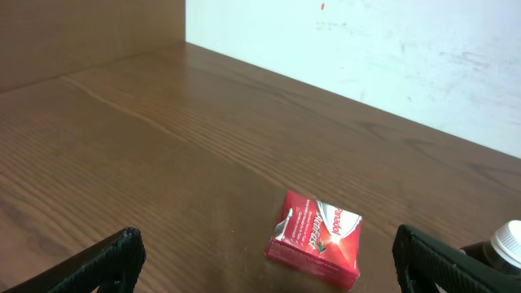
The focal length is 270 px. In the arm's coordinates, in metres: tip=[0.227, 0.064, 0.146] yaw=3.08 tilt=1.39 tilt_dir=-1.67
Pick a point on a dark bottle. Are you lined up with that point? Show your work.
Dark bottle: pixel (496, 251)
Going straight down, the gripper lands: below the picture
Gap right in the picture: about 0.189 m
Gap up in the picture: about 0.054 m
Picture right, in the arm's axes = (cos(yaw), sin(yaw)) = (cos(3.08), sin(3.08)) = (-0.998, 0.062)
Picture up, in the arm's axes = (-sin(yaw), cos(yaw)) = (-0.062, -0.998)
Move = gap right * picture right + gap up * picture up = 0.189 * (-0.998, 0.062) + 0.054 * (-0.062, -0.998) = (-0.192, -0.042) m
Target = tip + move = (0.227, 0.064) + (-0.192, -0.042) = (0.035, 0.022) m
Distance to move = sqrt((-0.192)^2 + (-0.042)^2) = 0.197 m
Lined up (within 0.02 m)? 0.197 >= 0.02, so no
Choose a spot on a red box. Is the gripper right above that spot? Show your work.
Red box: pixel (315, 239)
Going straight down, the gripper lands: below the picture
Gap right in the picture: about 0.075 m
Gap up in the picture: about 0.091 m
Picture right, in the arm's axes = (cos(yaw), sin(yaw)) = (cos(3.08), sin(3.08)) = (-0.998, 0.062)
Picture up, in the arm's axes = (-sin(yaw), cos(yaw)) = (-0.062, -0.998)
Move = gap right * picture right + gap up * picture up = 0.075 * (-0.998, 0.062) + 0.091 * (-0.062, -0.998) = (-0.080, -0.086) m
Target = tip + move = (0.227, 0.064) + (-0.080, -0.086) = (0.147, -0.022) m
Distance to move = sqrt((-0.080)^2 + (-0.086)^2) = 0.117 m
Lined up (within 0.02 m)? 0.117 >= 0.02, so no
